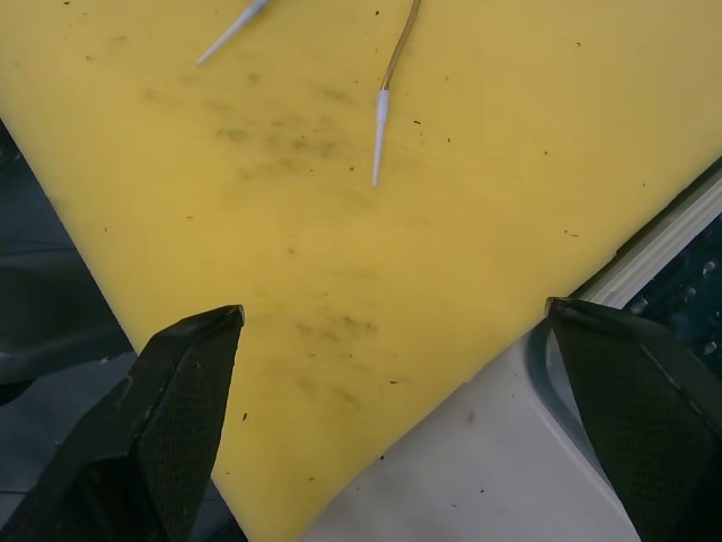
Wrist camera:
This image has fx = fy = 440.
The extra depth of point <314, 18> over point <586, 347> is 12.0 centimeters.
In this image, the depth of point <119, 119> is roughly 19.0 centimeters.
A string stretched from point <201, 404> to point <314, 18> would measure 19.4 centimeters.
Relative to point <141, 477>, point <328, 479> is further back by 11.3 centimeters.
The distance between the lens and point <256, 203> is 18.8 centimeters.
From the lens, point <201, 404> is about 7.8 centimeters away.
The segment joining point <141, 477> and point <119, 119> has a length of 18.0 centimeters.
